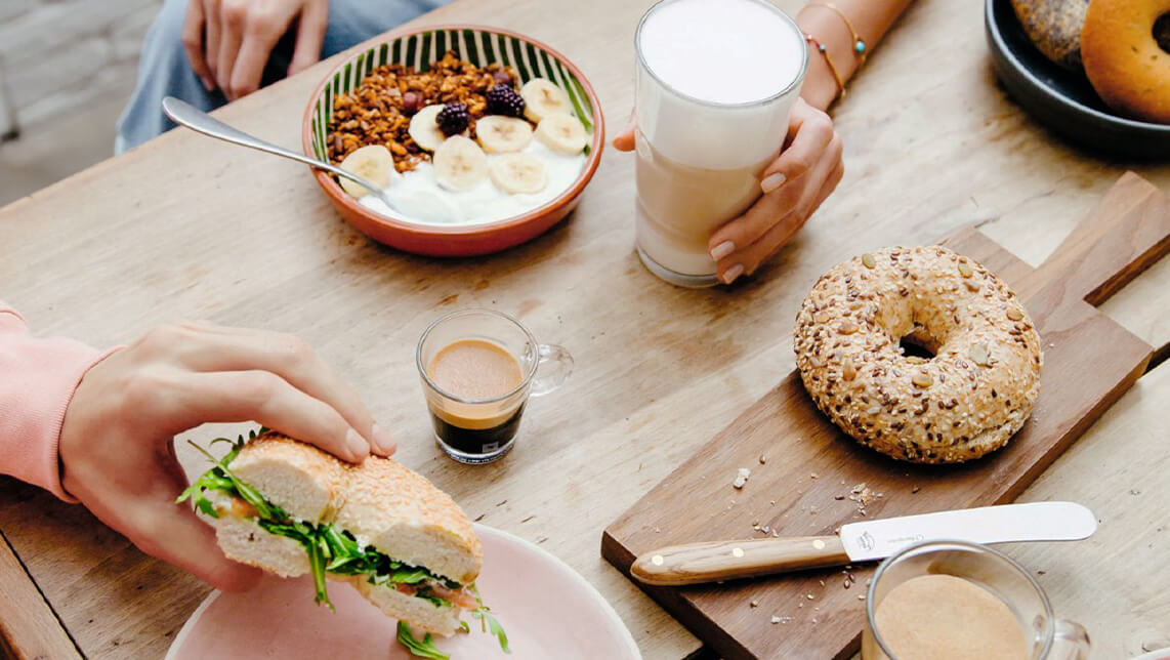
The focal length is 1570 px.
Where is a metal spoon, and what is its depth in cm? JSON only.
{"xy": [247, 140], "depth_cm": 75.1}
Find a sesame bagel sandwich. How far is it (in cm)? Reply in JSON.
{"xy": [345, 528], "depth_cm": 59.6}
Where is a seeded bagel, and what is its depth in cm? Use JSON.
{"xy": [920, 386], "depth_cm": 65.6}
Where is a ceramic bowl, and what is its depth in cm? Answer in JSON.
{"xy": [421, 59], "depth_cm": 82.4}
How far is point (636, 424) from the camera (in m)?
0.697
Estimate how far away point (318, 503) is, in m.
0.590
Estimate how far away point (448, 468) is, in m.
0.683
